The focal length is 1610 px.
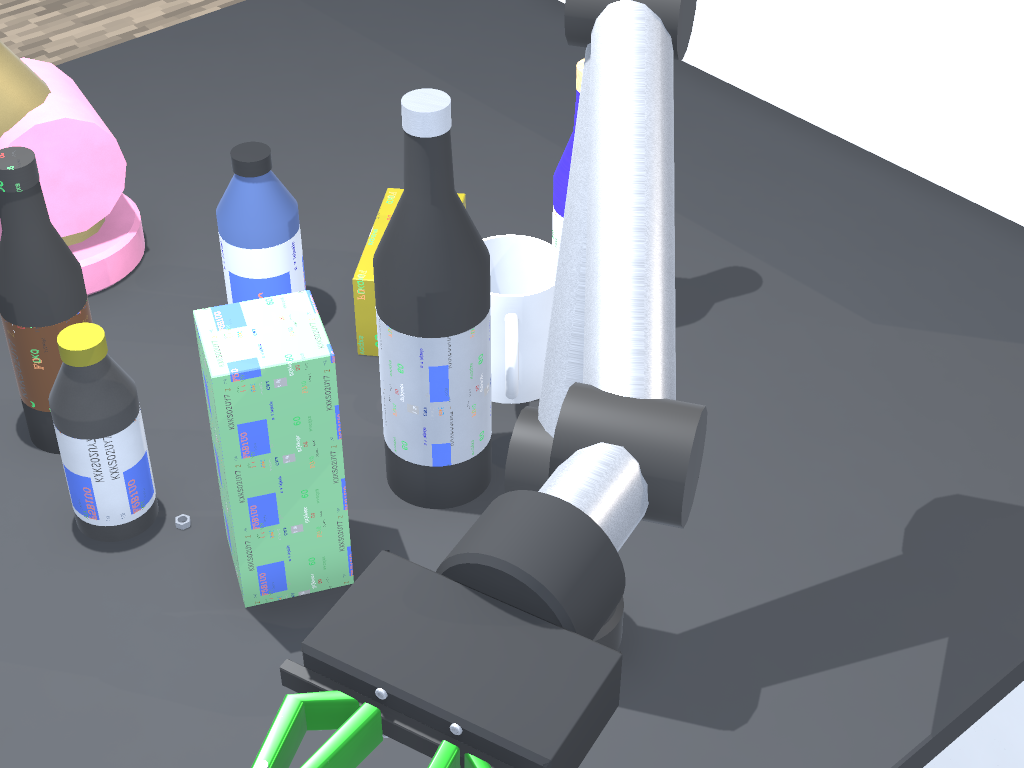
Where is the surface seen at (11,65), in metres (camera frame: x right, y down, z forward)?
(-0.385, -0.245, 1.236)

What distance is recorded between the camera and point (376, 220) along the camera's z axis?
1.285 m

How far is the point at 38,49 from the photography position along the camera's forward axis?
3697 mm

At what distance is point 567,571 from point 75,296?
574mm

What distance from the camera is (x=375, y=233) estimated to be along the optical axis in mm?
1270

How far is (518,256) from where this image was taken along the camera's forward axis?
1231 millimetres

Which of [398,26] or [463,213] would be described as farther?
[398,26]

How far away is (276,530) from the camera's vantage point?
3.350 ft

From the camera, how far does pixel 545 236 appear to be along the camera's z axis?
1.400 meters

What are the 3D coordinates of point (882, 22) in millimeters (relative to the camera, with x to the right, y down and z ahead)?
(331, -323, 1438)

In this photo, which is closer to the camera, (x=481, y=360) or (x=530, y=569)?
(x=530, y=569)

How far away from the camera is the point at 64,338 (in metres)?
1.026

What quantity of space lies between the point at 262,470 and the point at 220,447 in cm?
2.9

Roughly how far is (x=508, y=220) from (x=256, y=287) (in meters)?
0.279

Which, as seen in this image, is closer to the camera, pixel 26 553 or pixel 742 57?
pixel 26 553

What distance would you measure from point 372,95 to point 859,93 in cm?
47.3

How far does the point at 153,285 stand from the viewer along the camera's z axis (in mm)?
1341
